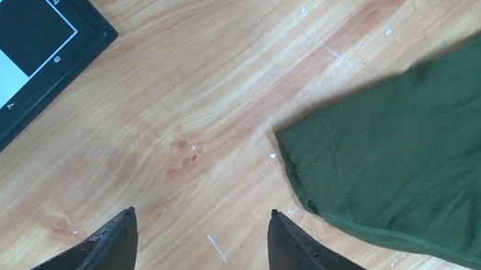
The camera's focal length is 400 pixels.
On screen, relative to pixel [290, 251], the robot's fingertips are higher.
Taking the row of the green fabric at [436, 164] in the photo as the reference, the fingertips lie below it.
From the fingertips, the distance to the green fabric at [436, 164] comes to 185 millimeters.
